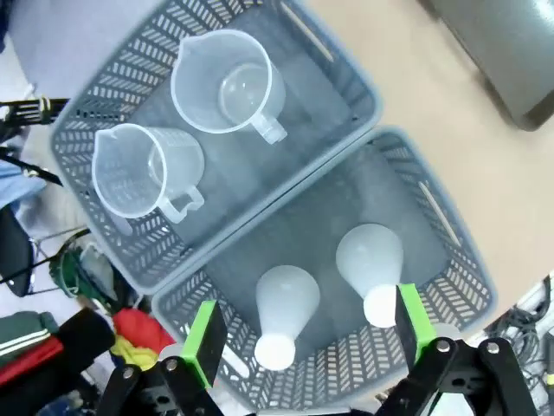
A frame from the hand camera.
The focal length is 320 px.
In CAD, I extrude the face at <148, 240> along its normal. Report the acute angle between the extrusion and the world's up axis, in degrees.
89 degrees
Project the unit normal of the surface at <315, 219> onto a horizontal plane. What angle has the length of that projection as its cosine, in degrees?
89 degrees
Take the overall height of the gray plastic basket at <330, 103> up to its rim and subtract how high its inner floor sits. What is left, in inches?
4.8 inches
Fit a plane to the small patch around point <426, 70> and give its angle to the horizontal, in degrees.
0 degrees
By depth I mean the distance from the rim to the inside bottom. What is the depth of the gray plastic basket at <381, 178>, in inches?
4.8 inches
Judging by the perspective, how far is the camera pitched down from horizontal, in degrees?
74 degrees
